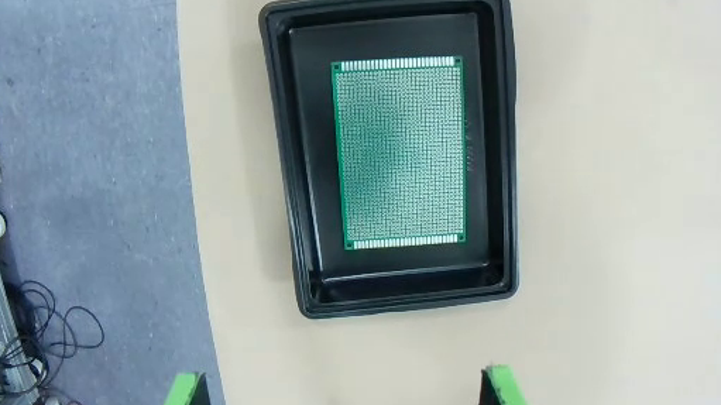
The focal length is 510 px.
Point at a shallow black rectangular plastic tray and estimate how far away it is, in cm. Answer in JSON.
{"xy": [311, 33], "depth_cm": 28.9}
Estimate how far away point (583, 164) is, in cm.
31.3
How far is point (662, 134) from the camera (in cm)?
30.4
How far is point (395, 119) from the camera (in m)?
0.30
